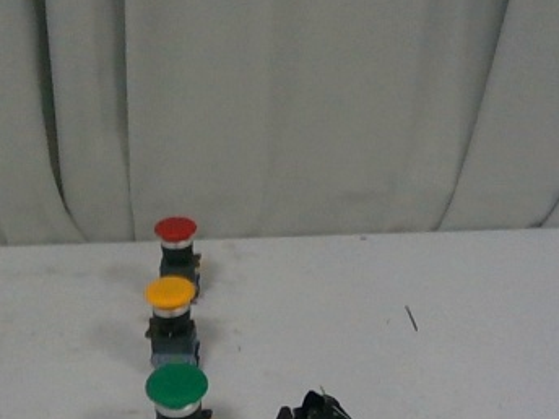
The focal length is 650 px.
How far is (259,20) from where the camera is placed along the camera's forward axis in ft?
1.962

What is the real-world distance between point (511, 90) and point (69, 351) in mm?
472

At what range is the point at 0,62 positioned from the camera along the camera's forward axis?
577mm

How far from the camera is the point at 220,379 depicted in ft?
1.657

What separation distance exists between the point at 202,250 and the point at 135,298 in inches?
4.23

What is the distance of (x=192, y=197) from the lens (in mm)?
681

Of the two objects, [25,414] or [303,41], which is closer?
[25,414]

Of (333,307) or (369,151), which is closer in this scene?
(333,307)

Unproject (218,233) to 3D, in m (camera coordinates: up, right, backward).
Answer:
(-0.027, -0.068, -0.710)

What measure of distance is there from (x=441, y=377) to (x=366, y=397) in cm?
6.6

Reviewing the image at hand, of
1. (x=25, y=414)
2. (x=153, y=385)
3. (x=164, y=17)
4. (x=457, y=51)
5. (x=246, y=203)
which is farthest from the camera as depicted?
(x=246, y=203)

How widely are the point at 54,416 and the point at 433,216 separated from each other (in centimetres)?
45.0

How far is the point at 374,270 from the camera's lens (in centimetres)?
66.2

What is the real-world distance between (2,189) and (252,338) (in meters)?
0.310

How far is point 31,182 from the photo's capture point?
2.127ft

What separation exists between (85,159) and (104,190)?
4.0 cm

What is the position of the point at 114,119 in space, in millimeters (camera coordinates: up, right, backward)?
(87, -160, -627)

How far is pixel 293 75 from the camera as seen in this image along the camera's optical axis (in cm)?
62.4

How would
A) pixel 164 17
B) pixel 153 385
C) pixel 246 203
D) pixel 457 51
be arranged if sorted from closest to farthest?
1. pixel 153 385
2. pixel 164 17
3. pixel 457 51
4. pixel 246 203

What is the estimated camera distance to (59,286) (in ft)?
2.045

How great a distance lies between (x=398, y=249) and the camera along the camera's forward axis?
70.1 cm

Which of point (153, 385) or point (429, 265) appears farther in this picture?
point (429, 265)

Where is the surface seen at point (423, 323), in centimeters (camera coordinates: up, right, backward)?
(-10.2, 12.6, -57.9)
